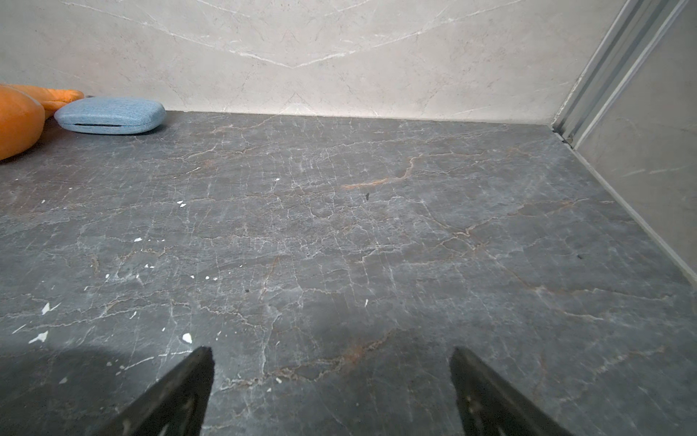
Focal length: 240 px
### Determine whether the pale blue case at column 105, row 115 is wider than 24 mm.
yep

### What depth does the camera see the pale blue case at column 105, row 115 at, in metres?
0.349 m

